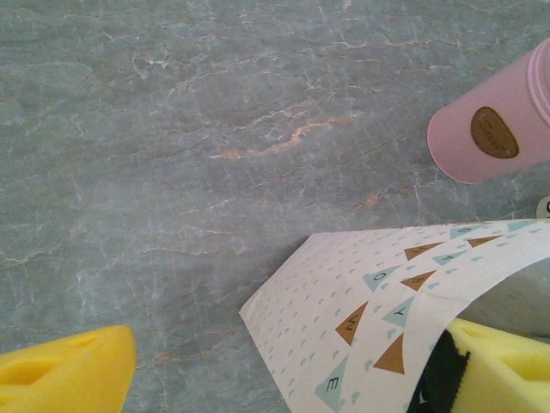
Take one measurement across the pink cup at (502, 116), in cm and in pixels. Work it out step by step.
Real size ~ 9.8 cm
Edge pixels: (481, 83), (534, 164)
Size in pixels = sqrt((534 - 481)**2 + (164 - 83)**2) = 97 px
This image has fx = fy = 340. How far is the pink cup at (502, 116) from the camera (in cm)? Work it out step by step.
Depth = focal length * real size / size in pixels = 340 * 9.8 / 97 = 34.4 cm
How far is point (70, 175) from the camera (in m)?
0.324
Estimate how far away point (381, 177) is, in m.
0.395
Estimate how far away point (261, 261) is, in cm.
34.7
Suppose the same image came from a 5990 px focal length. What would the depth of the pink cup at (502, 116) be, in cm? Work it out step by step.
Depth = focal length * real size / size in pixels = 5990 * 9.8 / 97 = 605.2 cm
